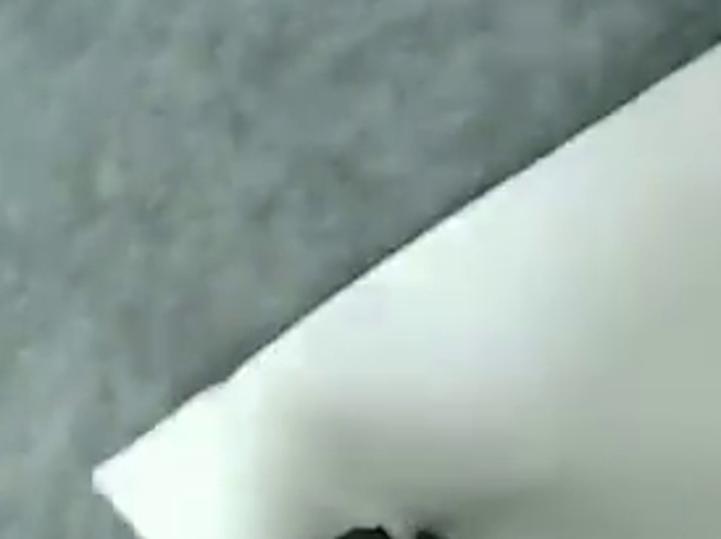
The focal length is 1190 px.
Not the pixel distance, the real one: how far is the point at [417, 419] from the point at [469, 214]? A rough figure will do.
Approximately 2 centimetres.
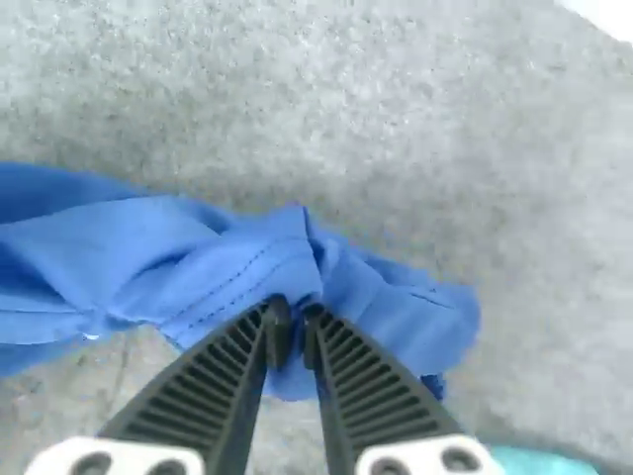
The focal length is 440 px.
Not the pixel distance, the real one: how far is the point at [369, 114] from the point at [284, 135]? A rough figure will do.
Approximately 5 centimetres.
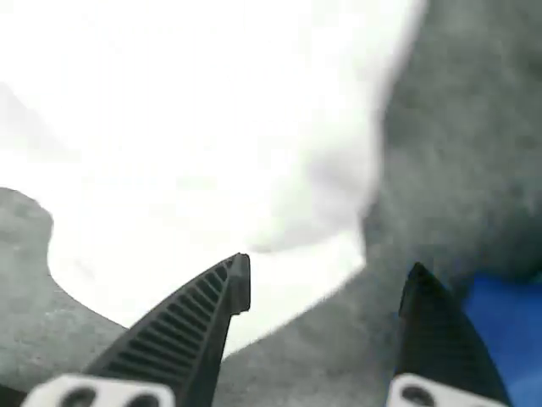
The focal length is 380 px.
Not the pixel distance, the real one: how far is the point at [394, 195] from the point at [196, 90]? A rough figure will do.
Approximately 9 centimetres.
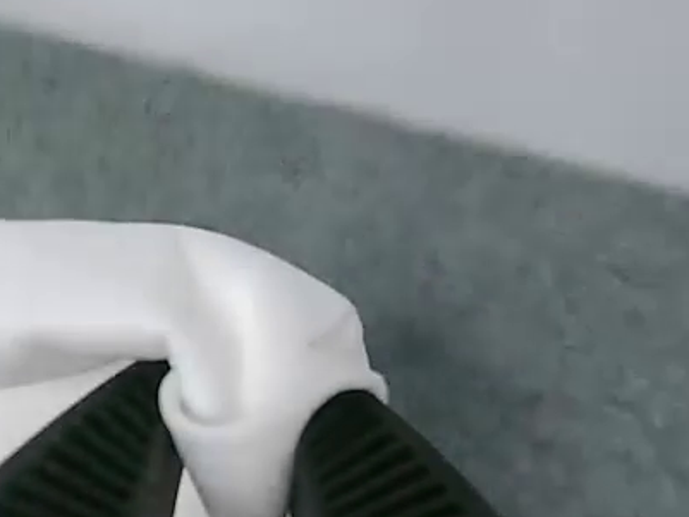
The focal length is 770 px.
Not the pixel distance, the real one: how far is the point at [201, 205] from the point at [469, 352]? A rough figure will do.
Approximately 14 centimetres.
